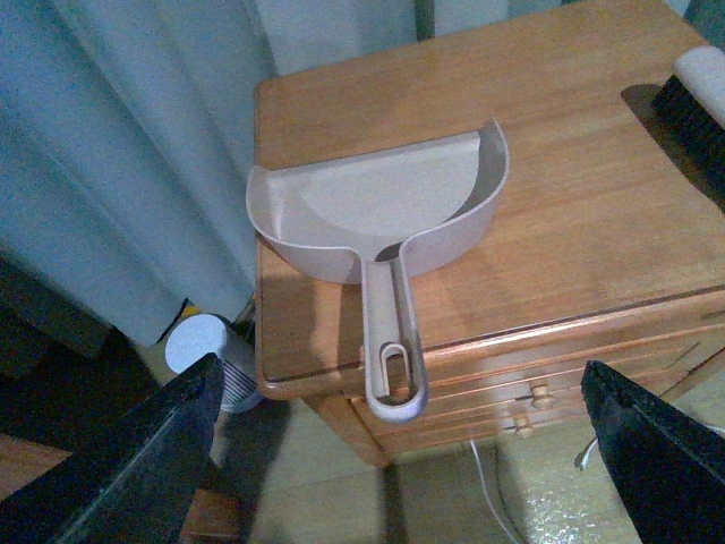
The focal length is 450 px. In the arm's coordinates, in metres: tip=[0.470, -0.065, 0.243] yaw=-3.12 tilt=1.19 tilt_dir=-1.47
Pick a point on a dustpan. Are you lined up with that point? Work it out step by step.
Dustpan: pixel (381, 210)
Where the gripper would land if lowered straight down: (430, 533)
Offset right in the picture ≈ -0.024 m
Offset up in the picture ≈ 0.258 m
Picture right, in the arm's axes = (cos(yaw), sin(yaw)) = (cos(-3.12), sin(-3.12)) = (-1.000, -0.022)
Picture up, in the arm's axes = (-sin(yaw), cos(yaw)) = (0.022, -1.000)
Move = offset right · picture right + offset up · picture up = -0.024 · (-1.000, -0.022) + 0.258 · (0.022, -1.000) = (0.030, -0.257) m
Target = tip + move = (0.470, -0.065) + (0.030, -0.257) = (0.500, -0.322) m
Length of the move = √(0.030² + (-0.257)²) = 0.259 m
Lined up (within 0.02 m)? 0.259 ≥ 0.02, so no
